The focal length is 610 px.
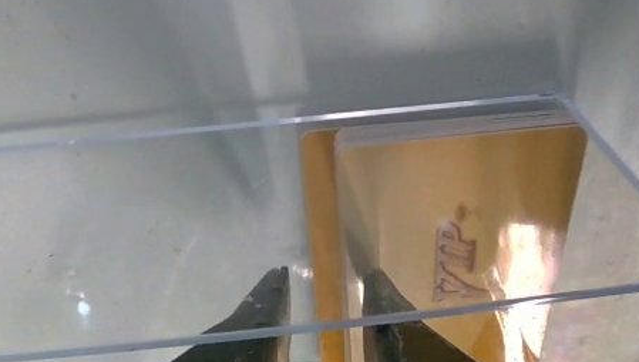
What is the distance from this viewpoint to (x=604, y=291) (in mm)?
172

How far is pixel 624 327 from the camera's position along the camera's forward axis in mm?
189

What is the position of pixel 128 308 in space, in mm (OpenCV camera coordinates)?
(-53, 35, 169)

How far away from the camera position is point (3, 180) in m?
0.143

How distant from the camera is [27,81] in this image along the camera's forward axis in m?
0.130

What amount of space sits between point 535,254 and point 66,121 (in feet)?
0.371

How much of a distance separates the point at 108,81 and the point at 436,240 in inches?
3.17

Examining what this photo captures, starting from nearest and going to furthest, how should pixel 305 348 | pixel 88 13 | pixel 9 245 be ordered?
pixel 88 13
pixel 9 245
pixel 305 348

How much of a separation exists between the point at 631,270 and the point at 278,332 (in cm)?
11.5

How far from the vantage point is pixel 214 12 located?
0.124 meters

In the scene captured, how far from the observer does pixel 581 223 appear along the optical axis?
6.09 inches

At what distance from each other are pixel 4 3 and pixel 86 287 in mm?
76

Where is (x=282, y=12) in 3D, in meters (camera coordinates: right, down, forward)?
(-0.007, -0.034, 0.125)

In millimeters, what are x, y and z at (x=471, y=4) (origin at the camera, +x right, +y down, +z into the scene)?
(31, -36, 126)

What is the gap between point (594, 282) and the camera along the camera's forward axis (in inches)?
6.71

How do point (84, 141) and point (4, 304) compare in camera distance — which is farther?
point (4, 304)

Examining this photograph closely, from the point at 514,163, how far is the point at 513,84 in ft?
0.059

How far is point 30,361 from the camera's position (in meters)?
0.180

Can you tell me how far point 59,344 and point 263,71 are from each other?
0.346ft

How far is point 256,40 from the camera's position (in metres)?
0.128

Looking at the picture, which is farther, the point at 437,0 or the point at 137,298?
the point at 137,298

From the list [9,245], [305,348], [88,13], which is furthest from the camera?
[305,348]

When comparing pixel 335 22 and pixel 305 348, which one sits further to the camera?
pixel 305 348
